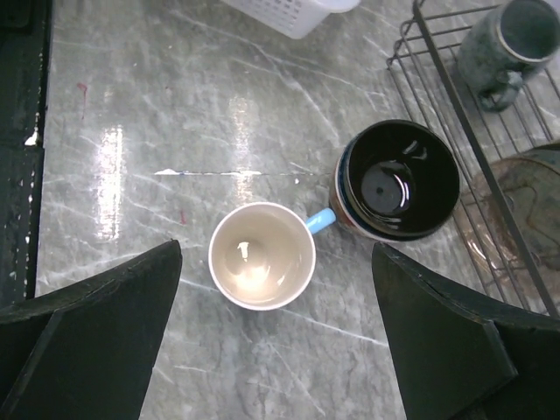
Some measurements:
1. Could the gripper sweep through the whole left half of the photo and hit the mug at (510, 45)?
A. yes
B. no
B
2. Splitting the photo down the middle, which half would be wrong to throw away if the dark bowl at (401, 172) is needed, left or right?
A. right
B. left
A
3. If this image were displayed normally, would the dark bowl at (401, 172) show up on the left or right half?
A. right
B. left
A
